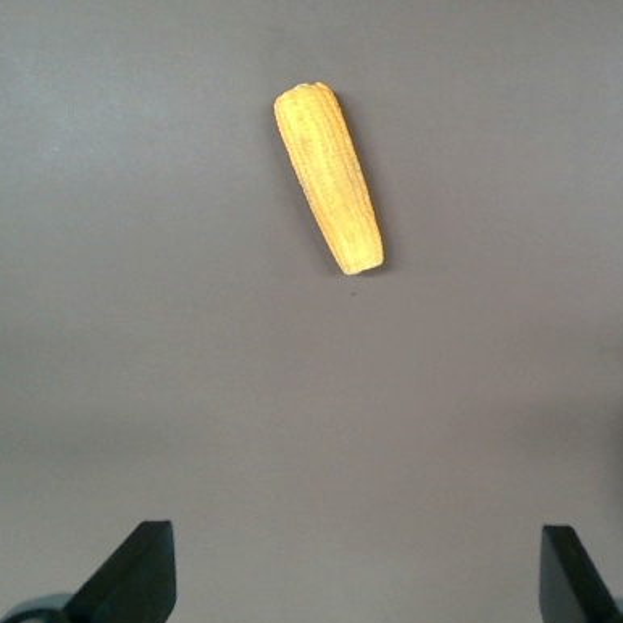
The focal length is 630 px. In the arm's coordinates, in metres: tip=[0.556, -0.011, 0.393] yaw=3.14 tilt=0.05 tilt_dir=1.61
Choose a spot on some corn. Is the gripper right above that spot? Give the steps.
Corn: at (309, 115)
Spot straight below the gripper: (386, 308)
Error right in the image ≈ -0.056 m
Error up in the image ≈ 0.159 m
Image right, in the arm's axes = (cos(yaw), sin(yaw)) = (cos(3.14), sin(3.14)) = (-1.000, 0.002)
Image up, in the arm's axes = (-sin(yaw), cos(yaw)) = (-0.002, -1.000)
Move = error right × image right + error up × image up = -0.056 × (-1.000, 0.002) + 0.159 × (-0.002, -1.000) = (0.056, -0.159) m
Goal = tip + move = (0.556, -0.011) + (0.056, -0.159) = (0.612, -0.170) m
Distance to move = √(0.056² + (-0.159)²) = 0.169 m
Lined up (within 0.02 m)? 0.169 ≥ 0.02, so no
